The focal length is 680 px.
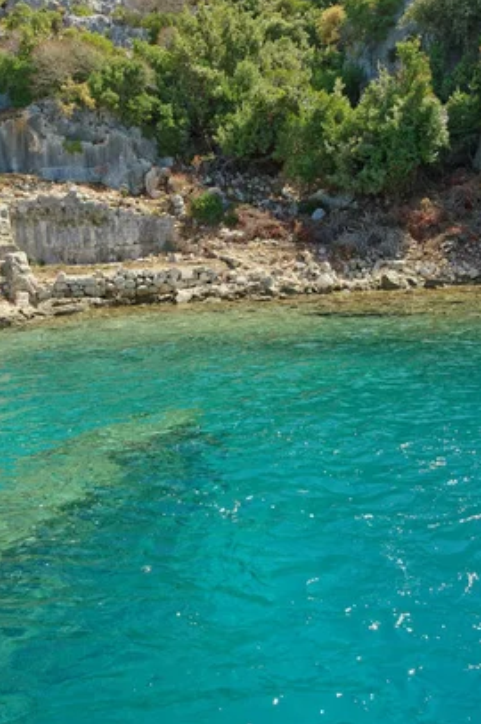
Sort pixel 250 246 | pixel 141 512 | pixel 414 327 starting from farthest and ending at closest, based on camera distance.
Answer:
pixel 250 246
pixel 414 327
pixel 141 512

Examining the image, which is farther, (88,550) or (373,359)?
(373,359)

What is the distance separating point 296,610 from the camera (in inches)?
242

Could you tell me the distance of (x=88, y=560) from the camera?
7034mm

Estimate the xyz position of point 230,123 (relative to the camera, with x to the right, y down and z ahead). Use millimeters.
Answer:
(-426, -10598, 29713)

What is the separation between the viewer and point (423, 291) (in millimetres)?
22439

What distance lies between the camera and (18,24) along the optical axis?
128 feet

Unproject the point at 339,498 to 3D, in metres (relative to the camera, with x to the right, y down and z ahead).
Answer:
(1.15, 1.58, 8.22)

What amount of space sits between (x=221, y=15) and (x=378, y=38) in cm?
847

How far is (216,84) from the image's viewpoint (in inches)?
1258

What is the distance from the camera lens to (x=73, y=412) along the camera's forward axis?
12094mm

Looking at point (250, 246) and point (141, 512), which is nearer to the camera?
point (141, 512)

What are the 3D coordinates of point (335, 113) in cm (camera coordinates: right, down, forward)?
(388, -1009, 2723)

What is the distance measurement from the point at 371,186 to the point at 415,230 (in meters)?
2.44

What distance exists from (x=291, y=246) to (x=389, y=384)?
14648mm

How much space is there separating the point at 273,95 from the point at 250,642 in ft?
90.4

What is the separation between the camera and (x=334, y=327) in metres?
17.7

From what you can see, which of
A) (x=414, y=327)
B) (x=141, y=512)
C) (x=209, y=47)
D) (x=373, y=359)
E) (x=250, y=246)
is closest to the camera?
(x=141, y=512)

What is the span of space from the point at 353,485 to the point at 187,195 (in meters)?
22.8

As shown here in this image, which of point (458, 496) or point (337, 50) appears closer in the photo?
point (458, 496)

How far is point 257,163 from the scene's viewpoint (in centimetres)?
3162

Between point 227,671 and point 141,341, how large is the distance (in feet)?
41.3

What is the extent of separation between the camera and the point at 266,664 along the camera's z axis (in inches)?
216
